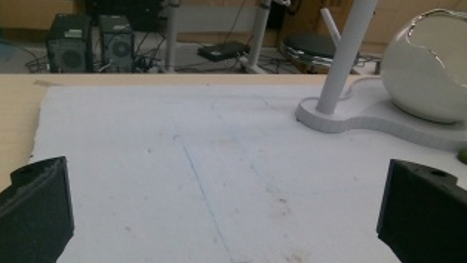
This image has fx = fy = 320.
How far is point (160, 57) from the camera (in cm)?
209.2
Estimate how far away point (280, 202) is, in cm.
25.2
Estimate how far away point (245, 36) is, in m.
2.333
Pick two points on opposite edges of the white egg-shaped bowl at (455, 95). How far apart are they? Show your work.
True span: about 12.9 cm
Opposite edges: (444, 11), (444, 122)
Span in pixels = 122 - 11 = 111 px
